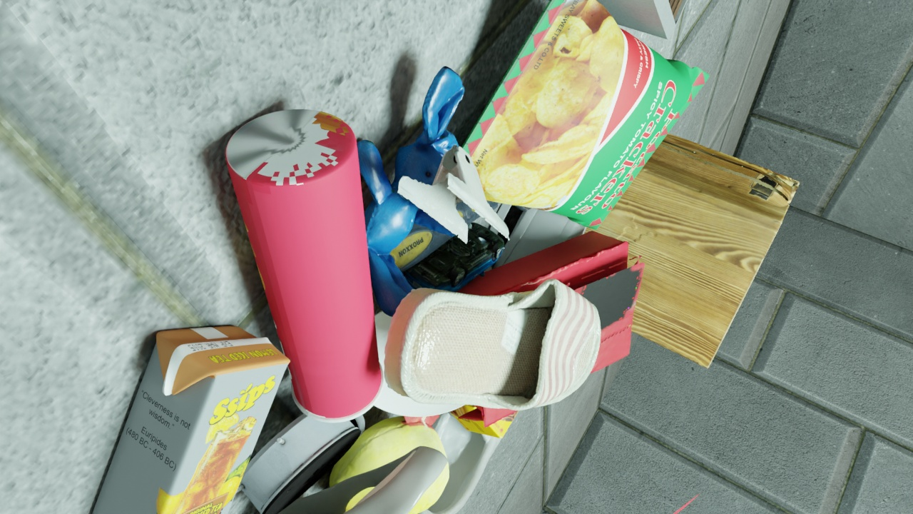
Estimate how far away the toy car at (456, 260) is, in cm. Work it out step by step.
Endpoints: (416, 288), (496, 232)
Real span ≈ 9.1 cm
Span in the image = √((496 - 416)² + (288 - 232)²) = 98 px
Focal length ≈ 650 px
Depth = focal length × real span / span in the image = 650 × 9.1 / 98 = 60.4 cm
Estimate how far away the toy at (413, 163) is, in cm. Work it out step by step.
Endpoints: (447, 67), (389, 315)
Real span ≈ 18.8 cm
Span in the image = √((447 - 389)² + (315 - 67)²) = 255 px
Depth = focal length × real span / span in the image = 650 × 18.8 / 255 = 47.9 cm
